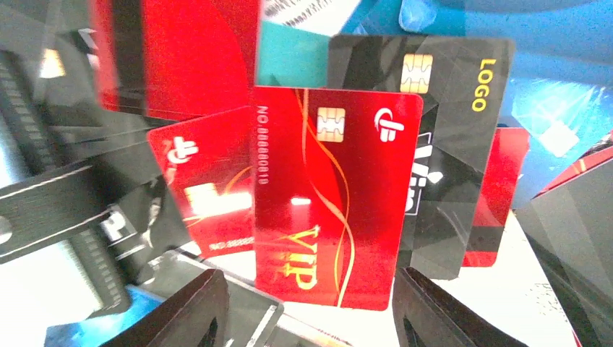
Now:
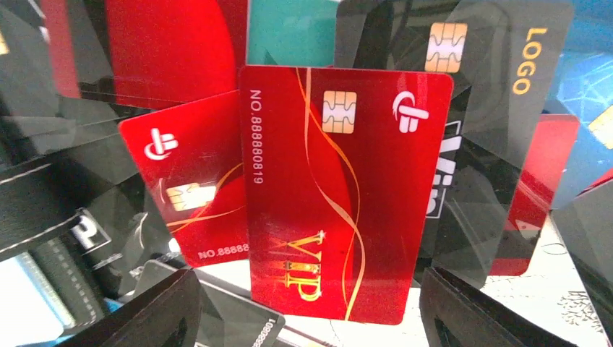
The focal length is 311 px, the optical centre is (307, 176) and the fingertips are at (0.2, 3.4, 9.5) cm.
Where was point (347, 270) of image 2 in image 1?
[339, 261]
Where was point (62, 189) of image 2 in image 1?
[99, 187]
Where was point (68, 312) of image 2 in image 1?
[98, 296]
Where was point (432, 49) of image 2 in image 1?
[405, 75]
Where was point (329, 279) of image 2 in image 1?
[323, 269]
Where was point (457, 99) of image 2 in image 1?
[427, 115]
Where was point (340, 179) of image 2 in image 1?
[332, 180]
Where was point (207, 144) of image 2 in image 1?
[221, 150]
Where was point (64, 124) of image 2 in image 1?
[103, 133]
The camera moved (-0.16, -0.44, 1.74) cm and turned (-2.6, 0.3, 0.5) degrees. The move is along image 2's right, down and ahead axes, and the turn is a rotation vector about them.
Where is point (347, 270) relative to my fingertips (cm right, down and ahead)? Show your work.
Match in image 1: (339, 261)
Lens distortion: small
Corrected for the turn = (339, 261) rotated by (2.6, -0.3, -0.5) degrees = (338, 246)
Disparity in y = 246 - 270 = -24 px
Pixels from centre = 246 - 176 = 70 px
Depth = (focal length * move down - pixels from centre * move ahead) / disparity = (311 * (-0.44) - 70 * 1.74) / (-24) = (-136.84 - 121.8) / (-24) = -258.64 / (-24) = 10.8 cm
Right of the camera = (x - centre x) * depth / focal length = (347 - 307) * 10.8 / 311 = 1.4 cm
Down from the camera = (y - centre y) * depth / focal length = (270 - 176) * 10.8 / 311 = 3.3 cm
Offset = (right, down, depth) - fingertips = (1.4, 3.3, 10.8) - (0.2, 3.4, 9.5) = (1.2, -0.1, 1.3) cm
Between the fingers? maybe
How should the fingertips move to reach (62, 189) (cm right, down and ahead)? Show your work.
Match in image 1: (99, 187)
Lens distortion: small
Corrected for the turn = (99, 187) rotated by (2.6, -0.3, -0.5) degrees = (97, 175)
Disparity in x = 97 - 62 = 35 px
Pixels from centre = 97 - 307 = -210 px
Depth = (focal length * move right - pixels from centre * move ahead) / disparity = (311 * (-0.16) - (-210) * 1.74) / 35 = (-49.76 - (-365.4)) / 35 = 315.64 / 35 = 9.0 cm
Right of the camera = (x - centre x) * depth / focal length = (62 - 307) * 9.0 / 311 = -7.1 cm
Down from the camera = (y - centre y) * depth / focal length = (189 - 176) * 9.0 / 311 = 0.4 cm
Offset = (right, down, depth) - fingertips = (-7.1, 0.4, 9.0) - (0.2, 3.4, 9.5) = (-7.3, -3.0, -0.5) cm
Between the fingers? no
